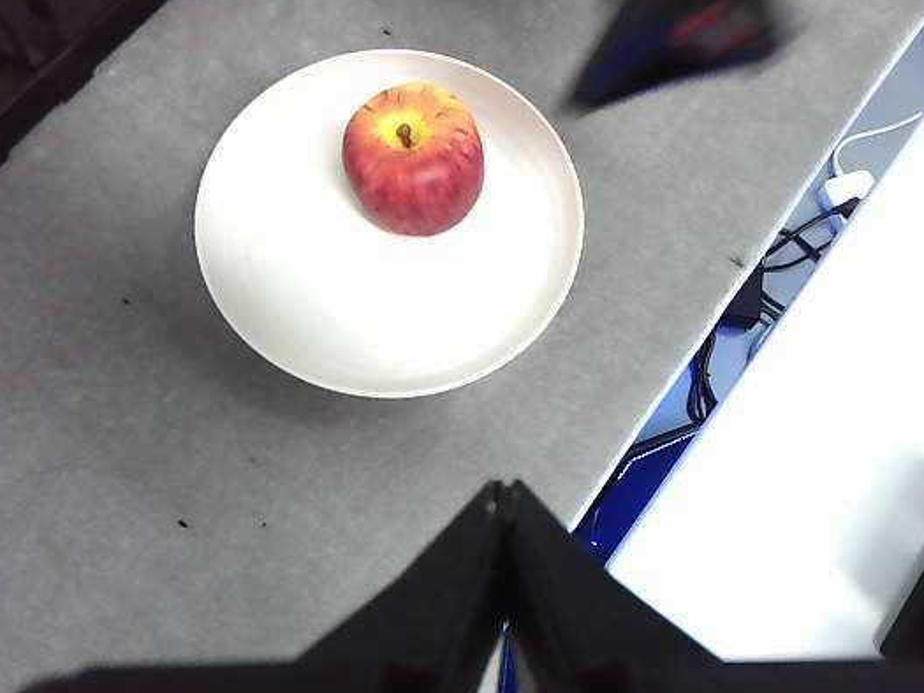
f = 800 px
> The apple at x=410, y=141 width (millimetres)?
69
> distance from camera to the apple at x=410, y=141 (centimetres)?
40.7
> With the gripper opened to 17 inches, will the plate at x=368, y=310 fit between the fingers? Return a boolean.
true
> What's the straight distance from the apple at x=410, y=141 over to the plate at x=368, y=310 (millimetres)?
90
